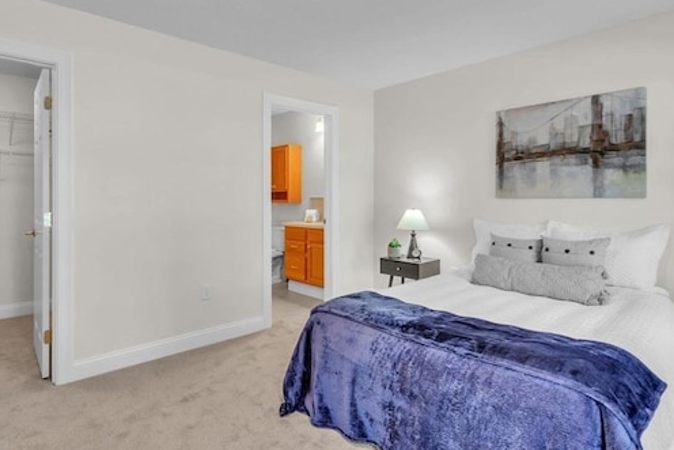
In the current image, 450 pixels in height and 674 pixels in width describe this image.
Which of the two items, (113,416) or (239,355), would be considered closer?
(113,416)

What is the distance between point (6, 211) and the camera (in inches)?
159

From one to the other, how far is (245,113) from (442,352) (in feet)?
8.70

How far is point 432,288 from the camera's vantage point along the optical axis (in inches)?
105

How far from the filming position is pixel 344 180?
4444 mm

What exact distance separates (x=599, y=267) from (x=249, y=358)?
248 cm

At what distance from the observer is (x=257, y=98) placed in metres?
3.60

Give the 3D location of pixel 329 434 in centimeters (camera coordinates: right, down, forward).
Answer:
(-4, 108, 216)

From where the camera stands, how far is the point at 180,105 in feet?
10.2

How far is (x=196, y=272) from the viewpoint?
3282 mm

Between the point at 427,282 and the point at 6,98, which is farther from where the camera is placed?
the point at 6,98

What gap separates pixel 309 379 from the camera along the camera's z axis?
7.58ft

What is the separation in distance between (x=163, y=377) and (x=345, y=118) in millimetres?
3035

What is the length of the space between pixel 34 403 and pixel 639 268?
12.5 feet

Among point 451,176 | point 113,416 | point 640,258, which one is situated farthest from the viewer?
point 451,176

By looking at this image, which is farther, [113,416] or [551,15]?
[551,15]

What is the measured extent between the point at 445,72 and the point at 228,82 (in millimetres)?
2086

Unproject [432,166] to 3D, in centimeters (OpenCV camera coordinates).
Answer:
(97, -60, 412)

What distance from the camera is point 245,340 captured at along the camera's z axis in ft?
11.4

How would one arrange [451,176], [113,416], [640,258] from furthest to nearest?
[451,176], [640,258], [113,416]

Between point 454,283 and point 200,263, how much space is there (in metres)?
1.99

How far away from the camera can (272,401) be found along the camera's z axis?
247cm

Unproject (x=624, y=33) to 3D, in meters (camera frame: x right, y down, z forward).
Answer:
(2.06, -1.38, 2.93)
